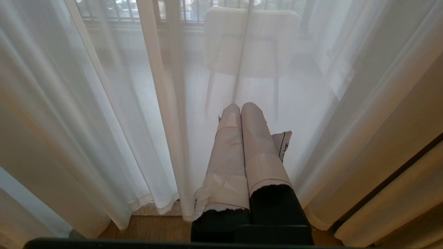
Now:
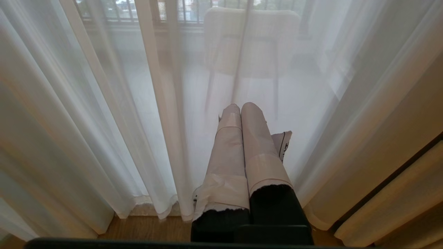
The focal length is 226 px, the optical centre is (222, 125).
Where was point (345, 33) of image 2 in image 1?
[345, 33]
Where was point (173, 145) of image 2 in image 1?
[173, 145]
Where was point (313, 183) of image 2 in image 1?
[313, 183]
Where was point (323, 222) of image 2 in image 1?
[323, 222]
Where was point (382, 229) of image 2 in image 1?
[382, 229]
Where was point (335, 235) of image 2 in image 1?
[335, 235]
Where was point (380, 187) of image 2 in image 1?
[380, 187]
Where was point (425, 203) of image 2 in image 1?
[425, 203]
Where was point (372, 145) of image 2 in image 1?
[372, 145]
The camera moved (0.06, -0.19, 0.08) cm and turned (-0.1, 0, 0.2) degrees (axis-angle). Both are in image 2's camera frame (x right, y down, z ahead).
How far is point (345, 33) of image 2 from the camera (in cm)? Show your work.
Match in image 1: (345, 33)
Lens distortion: small
Corrected for the turn = (345, 33) rotated by (0.1, 0, -0.2) degrees = (345, 32)
Shift in y = 32 - 33 = -1 px, too small to triangulate
Estimated depth: about 52.4 cm
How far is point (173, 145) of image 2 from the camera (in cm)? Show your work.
Match in image 1: (173, 145)
Lens distortion: small
Corrected for the turn = (173, 145) rotated by (0.1, 0, -0.2) degrees = (173, 145)
Shift in x = 173 - 173 = 0 px, too small to triangulate
Estimated depth: about 65.4 cm
